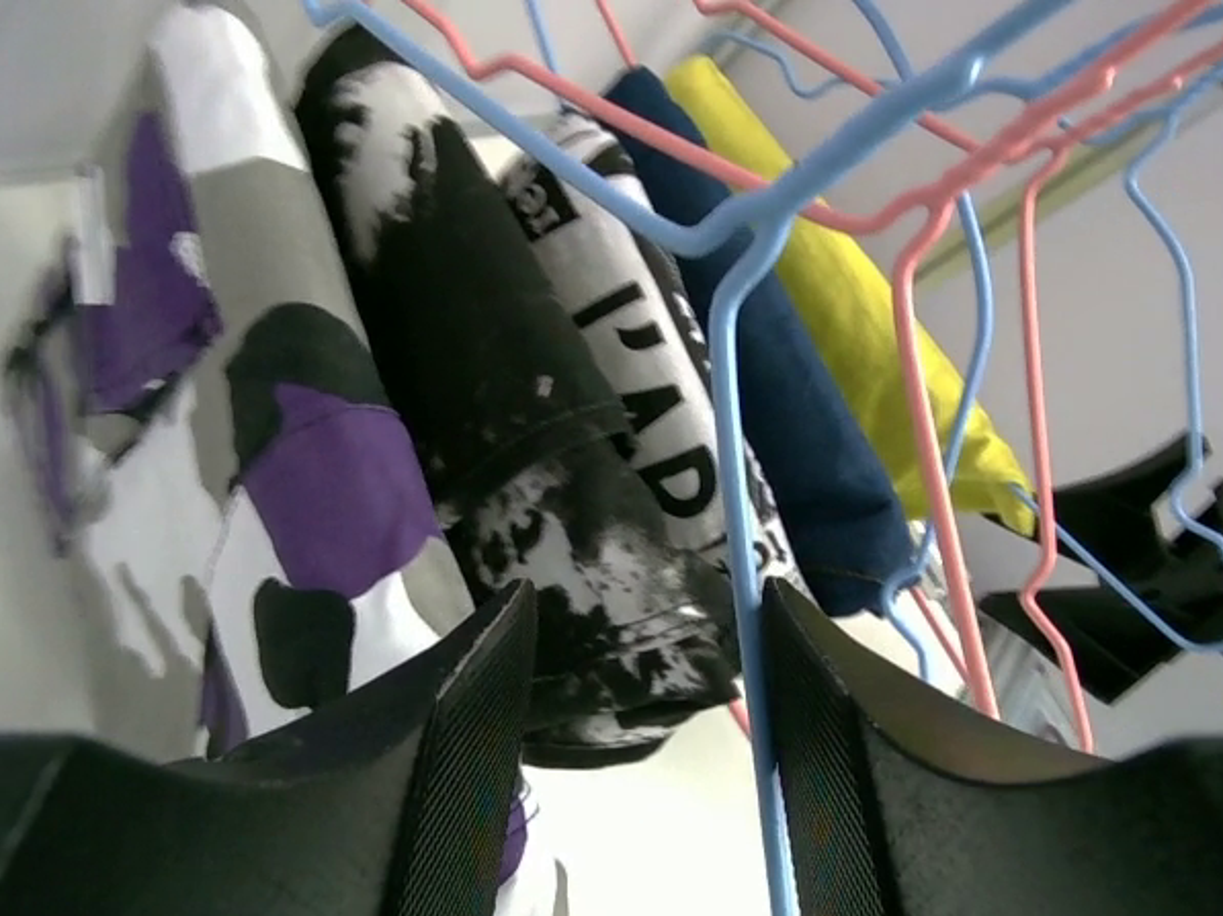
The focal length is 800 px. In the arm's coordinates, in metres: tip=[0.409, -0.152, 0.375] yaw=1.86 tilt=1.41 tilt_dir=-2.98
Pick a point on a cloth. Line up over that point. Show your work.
Cloth: at (840, 292)
Where the gripper would land: (507, 659)
Error right in the picture ≈ 0.183 m
Error up in the picture ≈ 0.228 m
Picture right, in the arm's axes = (cos(yaw), sin(yaw)) = (cos(1.86), sin(1.86)) = (-0.285, 0.958)
Picture up, in the arm's axes = (-sin(yaw), cos(yaw)) = (-0.958, -0.285)
Move = error right × picture right + error up × picture up = 0.183 × (-0.285, 0.958) + 0.228 × (-0.958, -0.285) = (-0.271, 0.110) m
Target = tip + move = (0.409, -0.152) + (-0.271, 0.110) = (0.138, -0.042) m
Length of the move = √((-0.271)² + 0.110²) = 0.292 m
Lined up to begin with (within 0.02 m)? 0.292 ≥ 0.02, so no
